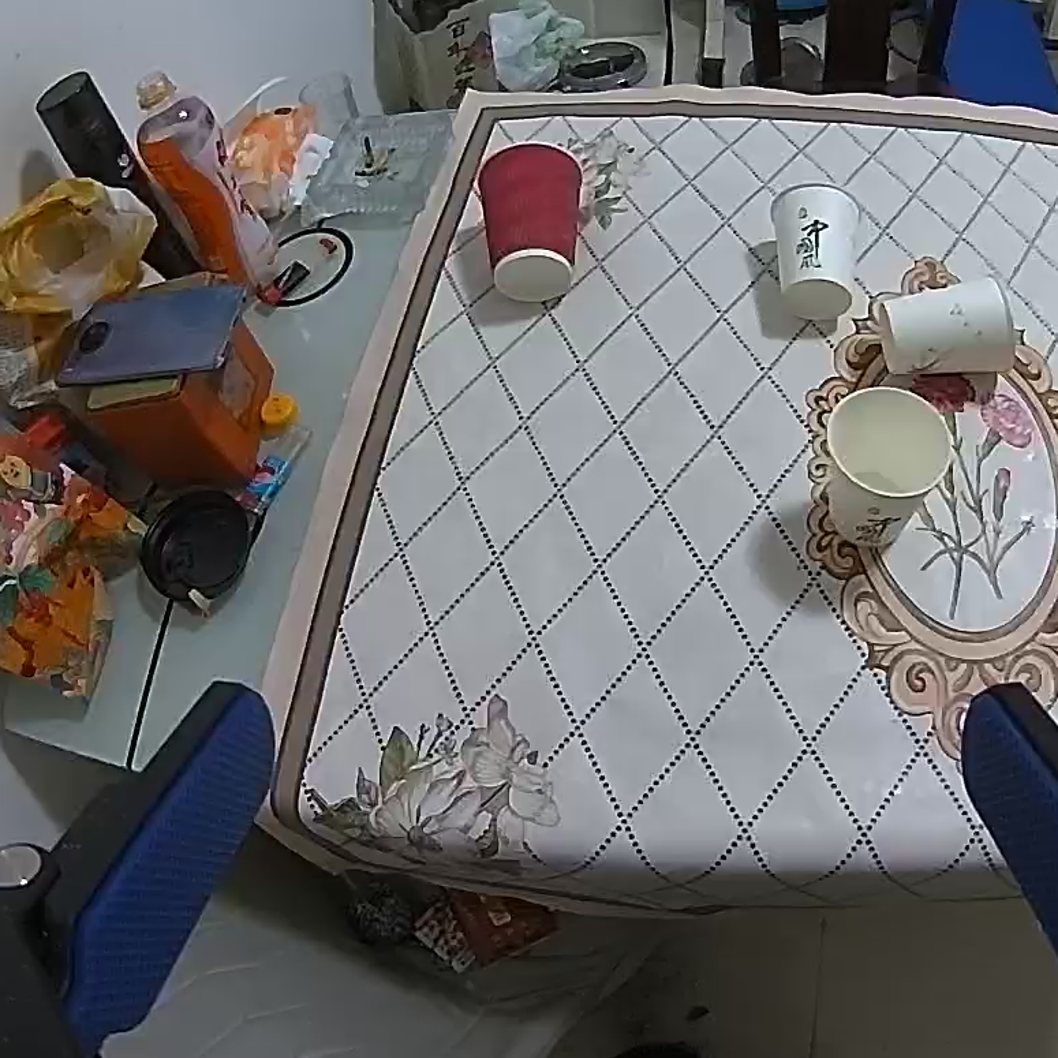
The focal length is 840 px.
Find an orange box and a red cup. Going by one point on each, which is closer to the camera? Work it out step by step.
Orange box: pixel (184, 406), depth: about 51.0 cm
Red cup: pixel (529, 220), depth: about 62.6 cm
Comparison: 51.0 < 62.6
Closer to the camera: orange box
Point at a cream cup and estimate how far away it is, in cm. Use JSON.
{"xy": [883, 460], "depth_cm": 45.9}
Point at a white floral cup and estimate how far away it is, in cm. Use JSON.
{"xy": [949, 324], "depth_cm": 54.3}
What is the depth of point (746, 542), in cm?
53.2
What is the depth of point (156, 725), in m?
0.498
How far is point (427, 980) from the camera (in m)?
0.618
